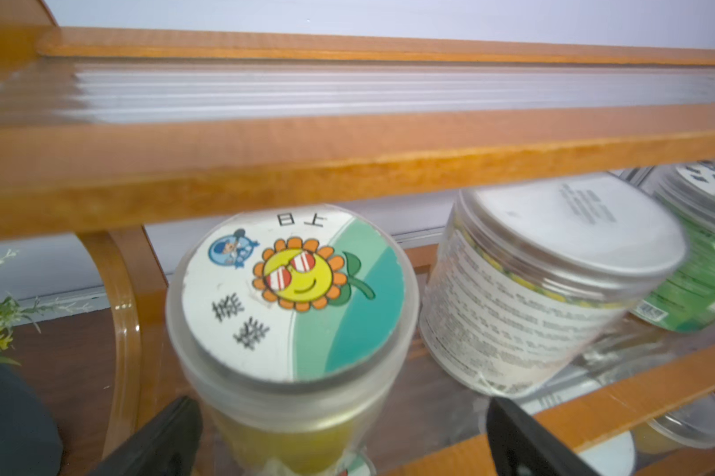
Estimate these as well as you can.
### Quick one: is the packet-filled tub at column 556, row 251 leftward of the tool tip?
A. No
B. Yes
A.

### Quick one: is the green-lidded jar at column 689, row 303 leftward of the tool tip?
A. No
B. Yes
A.

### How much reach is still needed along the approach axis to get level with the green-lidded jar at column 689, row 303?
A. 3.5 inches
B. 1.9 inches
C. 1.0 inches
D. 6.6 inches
A.

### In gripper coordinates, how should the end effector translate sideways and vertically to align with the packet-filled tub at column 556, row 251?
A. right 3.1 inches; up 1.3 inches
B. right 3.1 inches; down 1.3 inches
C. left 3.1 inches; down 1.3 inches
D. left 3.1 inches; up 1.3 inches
A.

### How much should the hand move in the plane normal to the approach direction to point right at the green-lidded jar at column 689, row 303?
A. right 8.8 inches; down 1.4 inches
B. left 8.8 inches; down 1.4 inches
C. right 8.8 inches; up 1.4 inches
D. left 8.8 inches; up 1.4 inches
A.

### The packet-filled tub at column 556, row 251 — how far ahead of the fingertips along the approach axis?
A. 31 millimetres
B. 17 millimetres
A.

